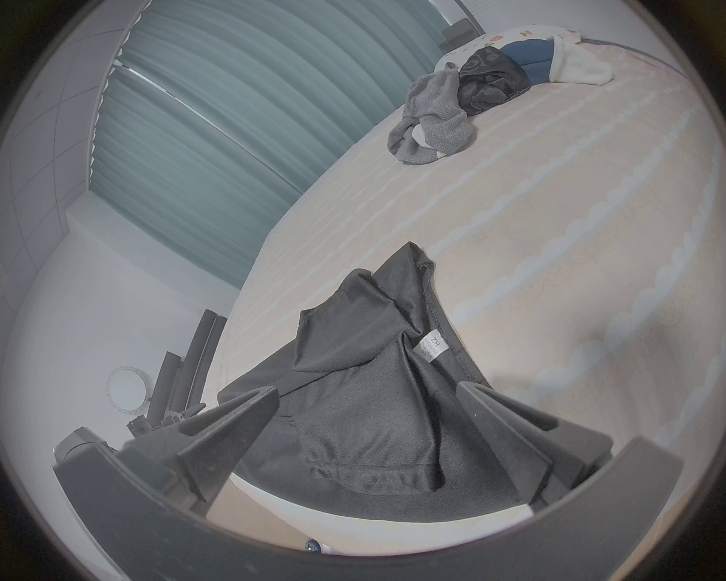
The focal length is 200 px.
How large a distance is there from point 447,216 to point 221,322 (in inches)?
102.12

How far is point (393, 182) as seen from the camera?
347 millimetres

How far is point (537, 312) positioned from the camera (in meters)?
0.11

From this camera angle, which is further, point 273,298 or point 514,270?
point 273,298

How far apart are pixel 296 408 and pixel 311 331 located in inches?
4.04

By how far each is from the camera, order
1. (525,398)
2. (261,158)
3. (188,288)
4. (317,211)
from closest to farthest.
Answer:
(525,398)
(317,211)
(261,158)
(188,288)

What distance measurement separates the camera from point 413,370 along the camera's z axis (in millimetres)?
141

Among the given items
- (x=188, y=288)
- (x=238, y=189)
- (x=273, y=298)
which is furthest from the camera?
(x=188, y=288)

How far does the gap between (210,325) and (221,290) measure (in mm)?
475

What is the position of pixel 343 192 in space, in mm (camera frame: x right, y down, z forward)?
(-55, -291, 541)

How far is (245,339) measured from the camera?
0.52 m

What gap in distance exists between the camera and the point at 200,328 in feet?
5.93

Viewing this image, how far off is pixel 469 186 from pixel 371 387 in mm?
248

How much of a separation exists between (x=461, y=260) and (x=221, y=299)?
2709mm

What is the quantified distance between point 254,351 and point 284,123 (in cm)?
152.9

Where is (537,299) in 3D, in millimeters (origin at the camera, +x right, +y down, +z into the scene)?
(124, 6, 110)

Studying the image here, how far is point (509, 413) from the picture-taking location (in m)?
0.06

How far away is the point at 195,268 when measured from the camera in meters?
1.97

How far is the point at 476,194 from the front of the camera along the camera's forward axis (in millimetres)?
192

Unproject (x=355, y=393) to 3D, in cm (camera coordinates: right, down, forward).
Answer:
(-0.6, 8.8, 15.6)

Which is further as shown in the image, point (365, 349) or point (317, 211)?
point (317, 211)

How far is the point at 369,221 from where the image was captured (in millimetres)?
333

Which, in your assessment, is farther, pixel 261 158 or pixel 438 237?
pixel 261 158
